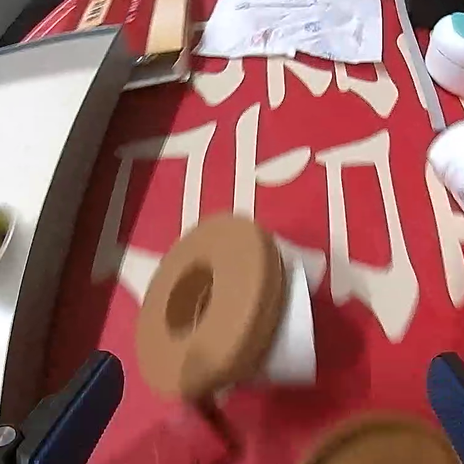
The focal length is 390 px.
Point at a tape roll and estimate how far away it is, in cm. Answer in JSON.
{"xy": [212, 304], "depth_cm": 14.4}
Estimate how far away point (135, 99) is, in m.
0.266
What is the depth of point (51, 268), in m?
0.182
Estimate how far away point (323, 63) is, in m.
0.278
